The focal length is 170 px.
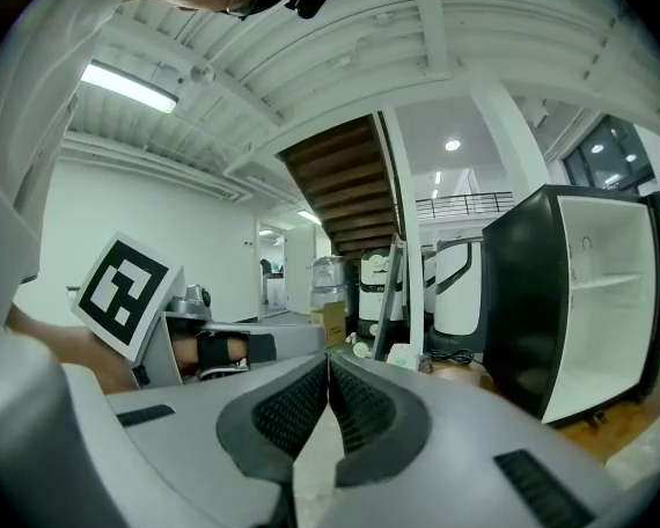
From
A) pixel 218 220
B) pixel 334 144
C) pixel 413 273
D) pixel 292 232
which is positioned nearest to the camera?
pixel 413 273

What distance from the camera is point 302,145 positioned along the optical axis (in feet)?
9.683

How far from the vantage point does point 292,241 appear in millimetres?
5880

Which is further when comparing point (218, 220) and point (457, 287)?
point (218, 220)

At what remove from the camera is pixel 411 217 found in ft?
5.857

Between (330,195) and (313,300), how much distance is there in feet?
7.829

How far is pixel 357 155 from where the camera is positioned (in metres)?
2.883

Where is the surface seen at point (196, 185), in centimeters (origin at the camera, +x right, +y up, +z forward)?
(-307.2, 184.0, 323.1)

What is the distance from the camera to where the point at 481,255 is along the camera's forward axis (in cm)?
159.3

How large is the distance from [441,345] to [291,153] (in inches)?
159.95

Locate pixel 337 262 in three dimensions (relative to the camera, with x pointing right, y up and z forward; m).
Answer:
(0.156, 0.035, 3.554)

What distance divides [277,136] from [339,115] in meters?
1.064

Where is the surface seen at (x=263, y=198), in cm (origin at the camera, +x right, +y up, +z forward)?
(-210.6, 209.7, 514.4)

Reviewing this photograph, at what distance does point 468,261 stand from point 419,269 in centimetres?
64.9

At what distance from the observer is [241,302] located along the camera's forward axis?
4.476 metres

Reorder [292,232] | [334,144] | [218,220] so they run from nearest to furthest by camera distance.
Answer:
[334,144]
[218,220]
[292,232]

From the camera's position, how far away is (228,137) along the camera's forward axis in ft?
8.490

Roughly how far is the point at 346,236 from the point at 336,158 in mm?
2100

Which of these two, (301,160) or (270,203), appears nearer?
(301,160)

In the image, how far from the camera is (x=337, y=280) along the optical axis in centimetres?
347.7

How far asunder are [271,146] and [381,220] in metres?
2.773

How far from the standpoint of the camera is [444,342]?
1844mm

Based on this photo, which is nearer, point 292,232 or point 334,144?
point 334,144
